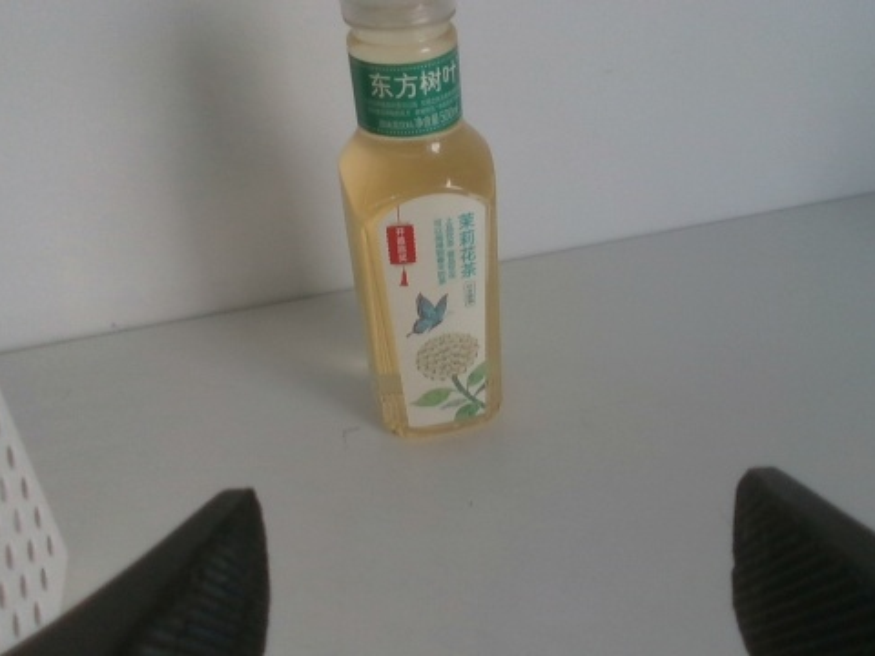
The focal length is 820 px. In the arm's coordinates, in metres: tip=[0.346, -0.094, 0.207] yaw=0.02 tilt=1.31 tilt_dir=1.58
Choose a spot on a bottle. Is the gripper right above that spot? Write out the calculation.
Bottle: at (414, 157)
Spot straight below the gripper: below the image
Error right in the image ≈ -0.025 m
Error up in the image ≈ 0.214 m
Image right, in the arm's axes = (cos(yaw), sin(yaw)) = (cos(0.02), sin(0.02)) = (1.000, 0.020)
Image up, in the arm's axes = (-sin(yaw), cos(yaw)) = (-0.020, 1.000)
Move = error right × image right + error up × image up = -0.025 × (1.000, 0.020) + 0.214 × (-0.020, 1.000) = (-0.029, 0.213) m
Goal = tip + move = (0.346, -0.094) + (-0.029, 0.213) = (0.317, 0.119) m
Length of the move = √((-0.029)² + 0.213²) = 0.215 m
Lined up (within 0.02 m)? 0.215 ≥ 0.02, so no
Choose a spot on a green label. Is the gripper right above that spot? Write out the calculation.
Green label: at (407, 92)
Spot straight below the gripper: below the image
Error right in the image ≈ -0.027 m
Error up in the image ≈ 0.217 m
Image right, in the arm's axes = (cos(yaw), sin(yaw)) = (cos(0.02), sin(0.02)) = (1.000, 0.020)
Image up, in the arm's axes = (-sin(yaw), cos(yaw)) = (-0.020, 1.000)
Move = error right × image right + error up × image up = -0.027 × (1.000, 0.020) + 0.217 × (-0.020, 1.000) = (-0.031, 0.216) m
Goal = tip + move = (0.346, -0.094) + (-0.031, 0.216) = (0.315, 0.122) m
Length of the move = √((-0.031)² + 0.216²) = 0.218 m
Lined up (within 0.02 m)? 0.218 ≥ 0.02, so no
